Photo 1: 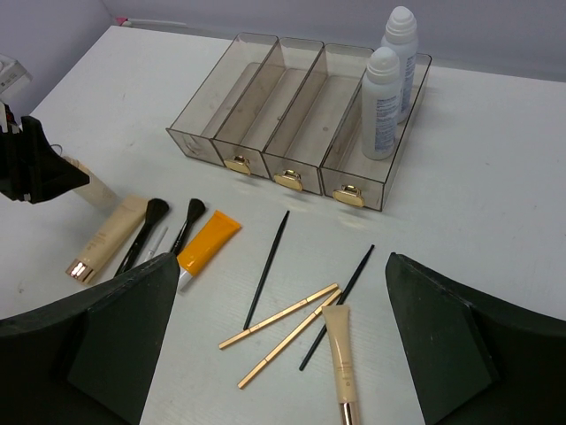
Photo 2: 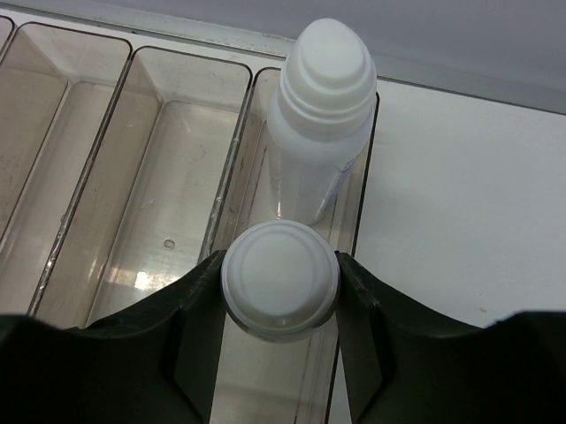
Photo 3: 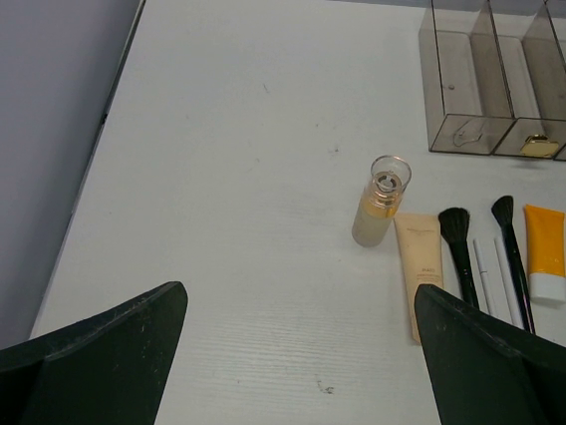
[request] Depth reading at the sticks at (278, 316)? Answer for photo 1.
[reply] 39.7 centimeters
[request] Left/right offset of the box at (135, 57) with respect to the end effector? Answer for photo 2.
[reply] 9.3 centimeters to the left
